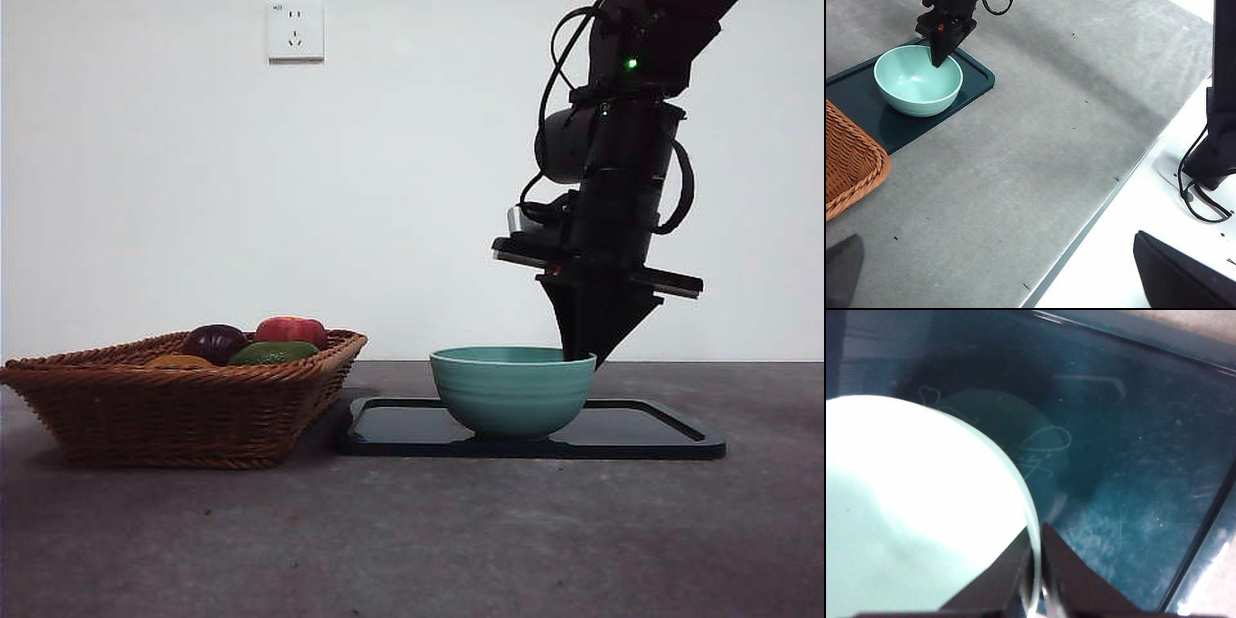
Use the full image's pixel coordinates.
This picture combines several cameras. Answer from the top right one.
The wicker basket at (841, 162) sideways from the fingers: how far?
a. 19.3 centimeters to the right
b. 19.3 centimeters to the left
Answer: b. 19.3 centimeters to the left
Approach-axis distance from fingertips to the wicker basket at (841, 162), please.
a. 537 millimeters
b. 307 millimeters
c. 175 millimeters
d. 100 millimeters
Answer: b. 307 millimeters
